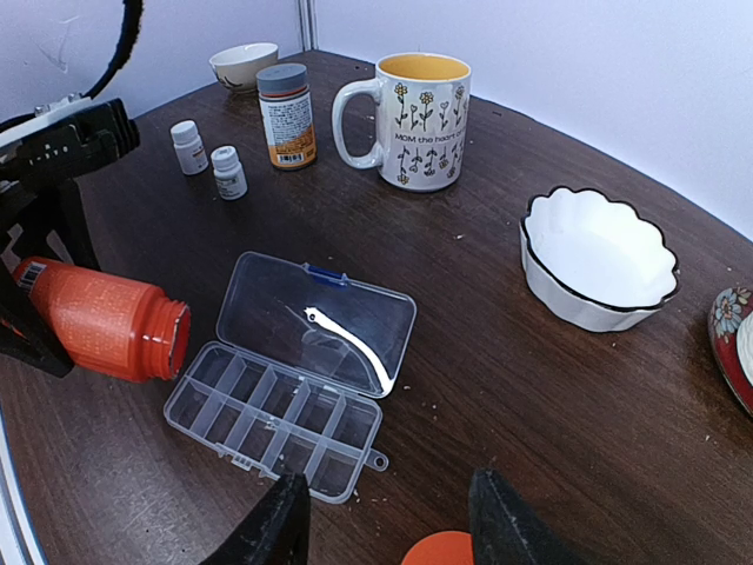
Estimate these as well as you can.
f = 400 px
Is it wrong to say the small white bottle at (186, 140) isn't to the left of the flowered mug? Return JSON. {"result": "yes"}
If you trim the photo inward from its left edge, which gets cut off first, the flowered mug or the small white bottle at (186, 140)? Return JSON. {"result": "the small white bottle"}
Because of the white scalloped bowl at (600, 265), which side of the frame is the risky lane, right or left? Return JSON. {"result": "right"}
